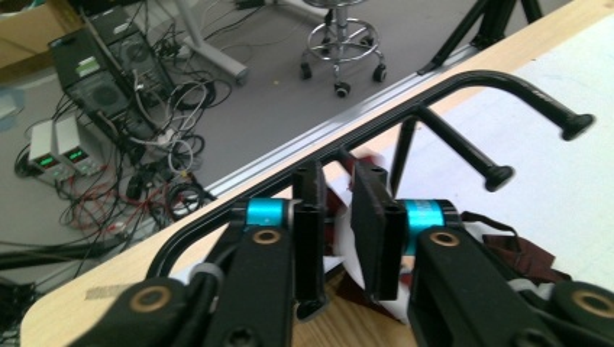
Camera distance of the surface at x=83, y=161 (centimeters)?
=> Looks like 127.1cm.
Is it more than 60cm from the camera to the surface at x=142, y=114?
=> Yes.
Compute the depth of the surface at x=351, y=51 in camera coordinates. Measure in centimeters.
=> Roughly 148.6cm.
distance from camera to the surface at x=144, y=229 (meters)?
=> 1.143m.
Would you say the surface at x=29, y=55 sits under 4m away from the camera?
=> Yes.
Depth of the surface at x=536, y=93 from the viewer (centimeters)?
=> The surface at x=536, y=93 sits about 14.3cm away.
